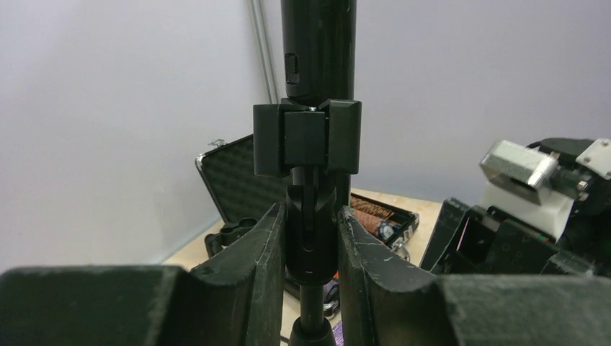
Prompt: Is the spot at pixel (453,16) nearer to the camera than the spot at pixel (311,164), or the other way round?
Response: the spot at pixel (311,164)

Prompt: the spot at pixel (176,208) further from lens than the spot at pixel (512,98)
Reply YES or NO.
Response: YES

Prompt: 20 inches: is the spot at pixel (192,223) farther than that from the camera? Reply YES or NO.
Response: YES

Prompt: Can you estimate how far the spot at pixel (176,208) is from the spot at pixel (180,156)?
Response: ~4.8 inches

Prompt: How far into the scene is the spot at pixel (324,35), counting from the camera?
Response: ~4.4 inches

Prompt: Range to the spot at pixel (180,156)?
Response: ~28.5 inches

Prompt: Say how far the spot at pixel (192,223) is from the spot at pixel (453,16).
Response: ~29.5 inches

